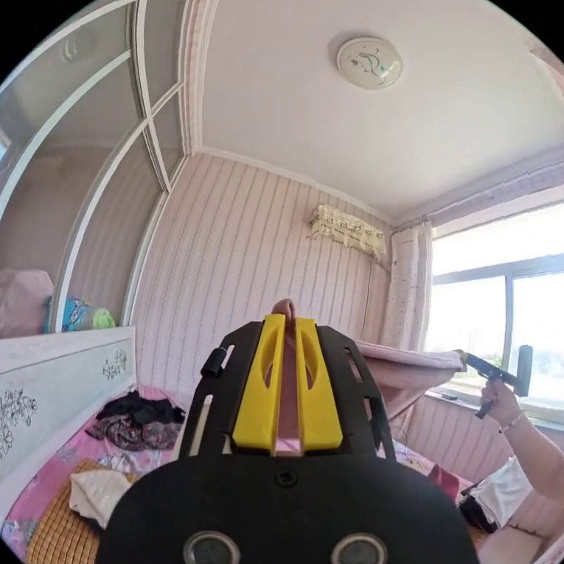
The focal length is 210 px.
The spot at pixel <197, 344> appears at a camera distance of 66.6 in.
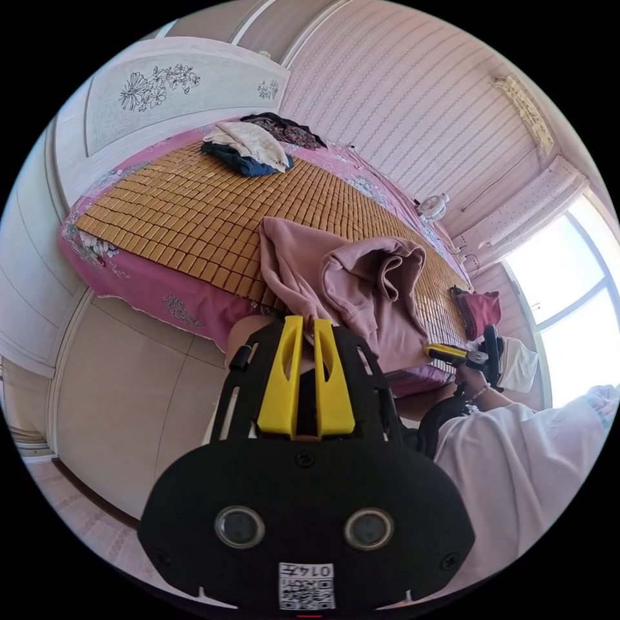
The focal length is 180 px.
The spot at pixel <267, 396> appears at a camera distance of 2.7 in.
